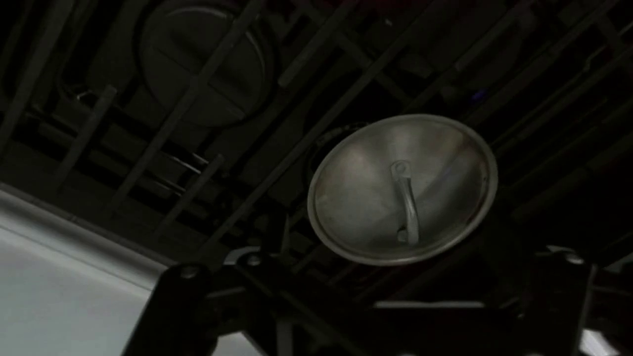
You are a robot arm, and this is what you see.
Determine the distance from the surface at (443, 145) to the surface at (322, 236).
A. 24.7 inches B. 5.7 inches C. 11.9 inches D. 51.2 inches

B

Determine the distance from the lid at pixel (356, 198) to the surface at (443, 265).
A. 18.0 inches B. 10.3 inches C. 5.9 inches D. 31.5 inches

C

Determine the distance from the surface at (461, 234) to the surface at (550, 58).
A. 6.9 inches B. 1.5 inches C. 3.2 inches D. 0.7 inches

A

Determine the distance from the surface at (188, 61) to the surface at (22, 16).
A. 10.7 inches B. 2.3 inches C. 5.0 inches

C

Tell me how far into the scene the lid at pixel (356, 198) sits, measured from the camera.
A. 23.1 inches B. 14.5 inches C. 36.8 inches D. 9.1 inches

B

